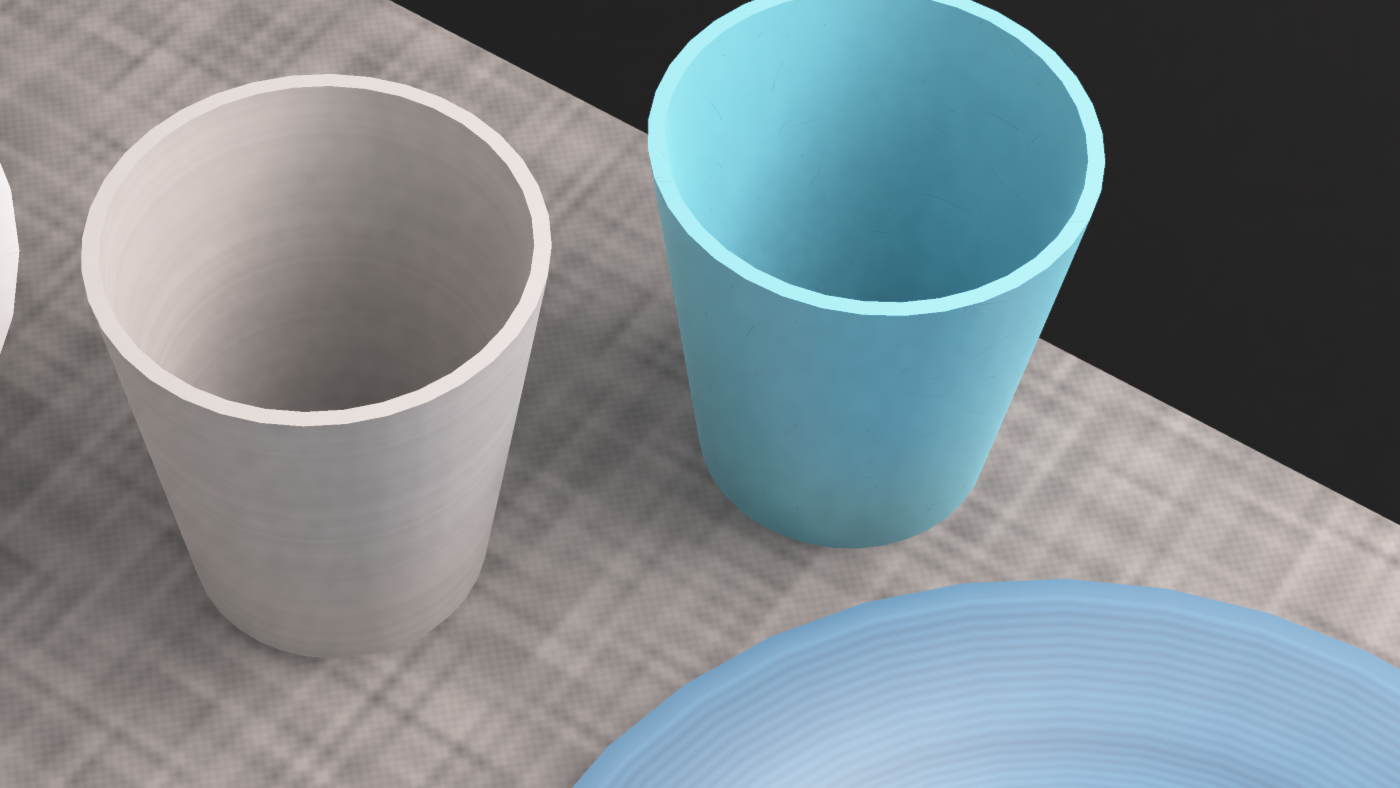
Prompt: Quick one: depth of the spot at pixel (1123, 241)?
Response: approx. 119.2 cm

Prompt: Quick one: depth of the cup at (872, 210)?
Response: approx. 64.7 cm

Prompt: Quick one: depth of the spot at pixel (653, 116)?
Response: approx. 59.0 cm

